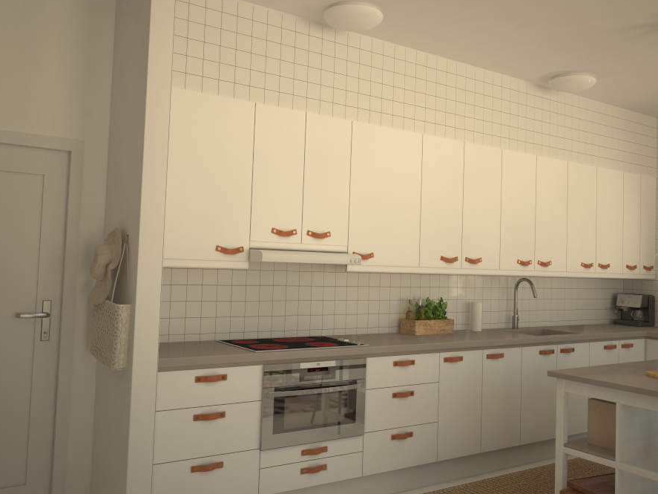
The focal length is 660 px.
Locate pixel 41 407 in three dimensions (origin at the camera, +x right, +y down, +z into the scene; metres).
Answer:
(-1.50, 0.83, 3.50)

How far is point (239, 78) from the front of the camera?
12.2ft

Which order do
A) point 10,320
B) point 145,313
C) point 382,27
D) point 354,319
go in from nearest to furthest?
point 145,313 < point 10,320 < point 382,27 < point 354,319

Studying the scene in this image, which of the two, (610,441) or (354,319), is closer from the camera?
(610,441)

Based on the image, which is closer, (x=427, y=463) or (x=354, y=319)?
(x=427, y=463)

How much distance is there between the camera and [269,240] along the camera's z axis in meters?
3.83

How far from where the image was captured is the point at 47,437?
352 cm

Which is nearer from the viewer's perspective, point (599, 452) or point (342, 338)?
point (599, 452)

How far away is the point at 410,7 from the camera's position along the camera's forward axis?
12.2ft

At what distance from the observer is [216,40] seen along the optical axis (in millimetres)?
3652

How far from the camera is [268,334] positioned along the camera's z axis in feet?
13.8

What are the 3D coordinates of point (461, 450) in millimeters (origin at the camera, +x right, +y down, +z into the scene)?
(880, 1346, 4378)

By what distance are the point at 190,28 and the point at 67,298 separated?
62.4 inches

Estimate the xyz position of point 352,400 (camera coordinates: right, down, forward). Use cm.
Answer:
(14, 89, 387)

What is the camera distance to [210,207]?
3625 mm

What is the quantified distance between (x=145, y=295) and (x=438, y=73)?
8.61 feet

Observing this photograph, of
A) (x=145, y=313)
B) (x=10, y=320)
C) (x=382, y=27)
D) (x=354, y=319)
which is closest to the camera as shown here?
(x=145, y=313)

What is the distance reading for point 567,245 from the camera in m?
5.37

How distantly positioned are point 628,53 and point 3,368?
4.25m

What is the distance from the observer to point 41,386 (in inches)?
138

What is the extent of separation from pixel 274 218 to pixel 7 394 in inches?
65.5

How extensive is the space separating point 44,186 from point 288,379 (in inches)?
65.1

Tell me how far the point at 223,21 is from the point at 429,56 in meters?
1.55
